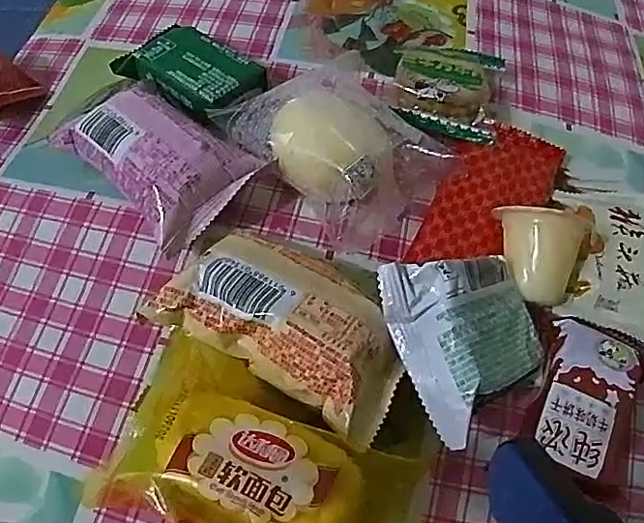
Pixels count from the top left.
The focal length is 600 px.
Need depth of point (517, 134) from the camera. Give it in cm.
31.4
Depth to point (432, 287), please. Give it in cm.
21.4
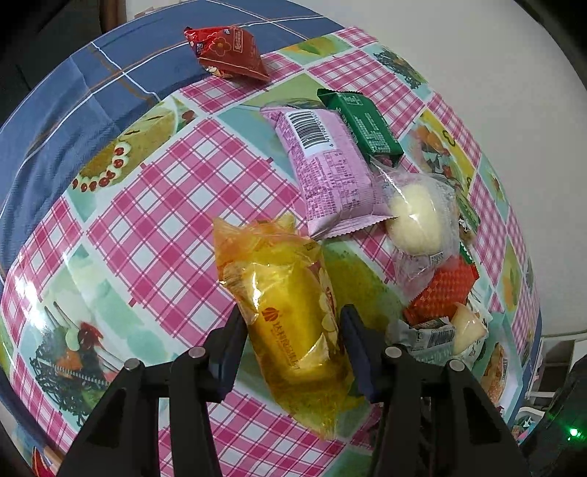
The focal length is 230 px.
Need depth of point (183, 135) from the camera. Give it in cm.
13.5
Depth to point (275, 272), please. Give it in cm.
9.1
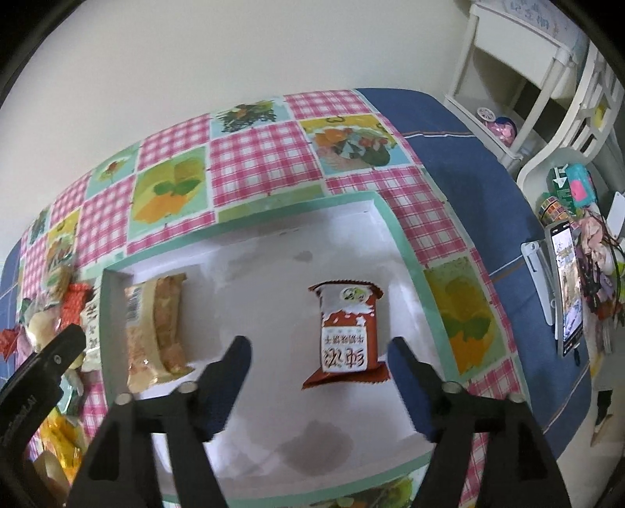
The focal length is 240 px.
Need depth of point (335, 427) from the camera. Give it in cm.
16.1
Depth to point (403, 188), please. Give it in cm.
25.0
